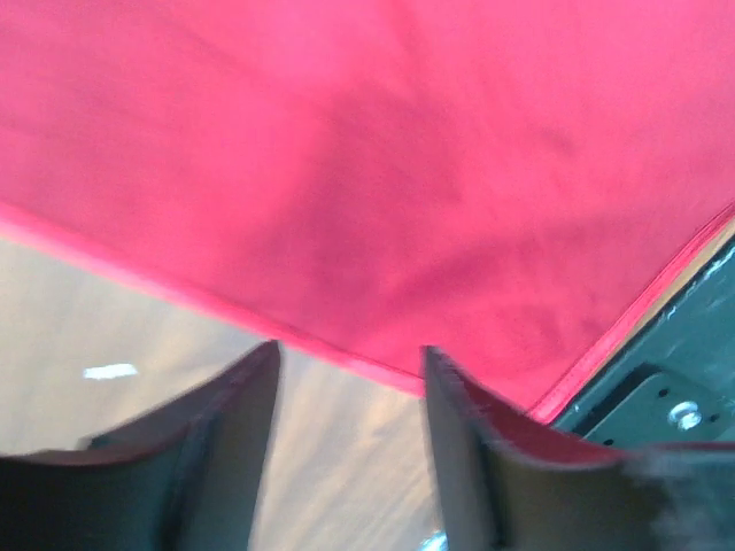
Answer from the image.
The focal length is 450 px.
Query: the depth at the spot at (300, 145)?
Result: 182 mm
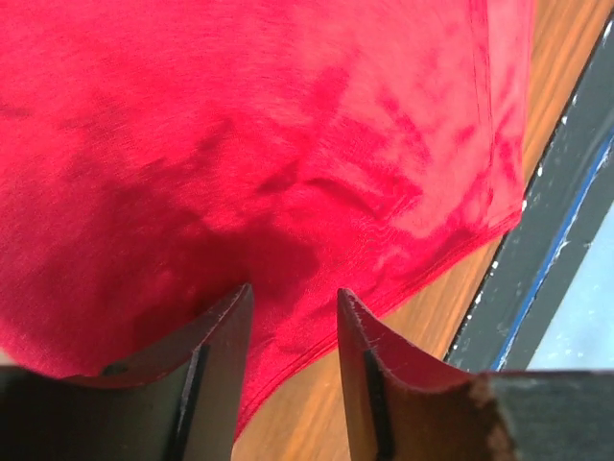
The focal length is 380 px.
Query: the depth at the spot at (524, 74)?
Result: 199 mm
